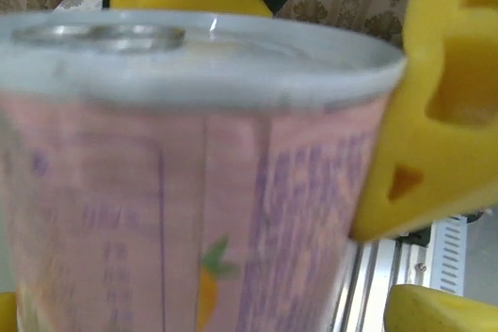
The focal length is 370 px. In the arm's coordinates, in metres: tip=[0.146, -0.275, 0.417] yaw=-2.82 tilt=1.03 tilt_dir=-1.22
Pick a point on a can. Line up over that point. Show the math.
Can: at (178, 210)
Spot straight below the gripper: (207, 306)
Error right in the image ≈ -0.001 m
Error up in the image ≈ 0.000 m
Image right, in the arm's axes = (cos(yaw), sin(yaw)) = (cos(-2.82), sin(-2.82)) = (-0.949, -0.316)
Image up, in the arm's axes = (-sin(yaw), cos(yaw)) = (0.316, -0.949)
Move = error right × image right + error up × image up = -0.001 × (-0.949, -0.316) + 0.000 × (0.316, -0.949) = (0.001, 0.000) m
Target = tip + move = (0.146, -0.275) + (0.001, 0.000) = (0.147, -0.275) m
Length of the move = √(0.001² + 0.000²) = 0.001 m
Lined up before the move (within 0.02 m)? 0.001 < 0.02, so yes
